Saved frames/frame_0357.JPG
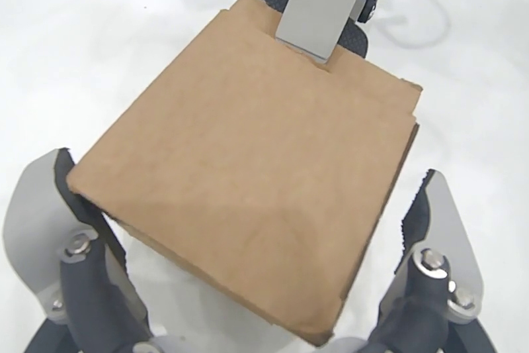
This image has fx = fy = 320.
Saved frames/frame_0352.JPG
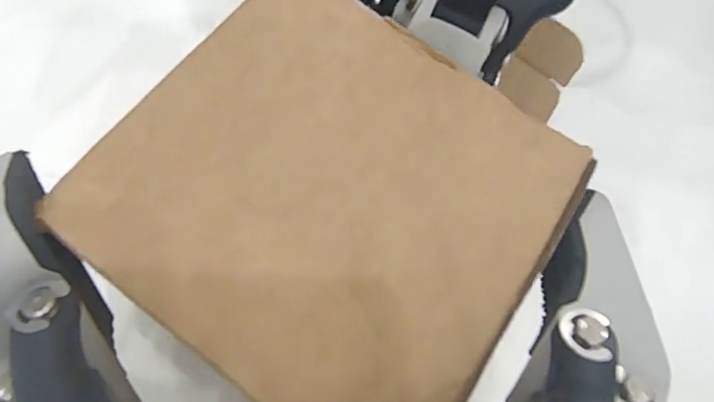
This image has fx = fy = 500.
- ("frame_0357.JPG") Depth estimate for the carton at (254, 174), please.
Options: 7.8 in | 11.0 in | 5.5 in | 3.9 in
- 3.9 in
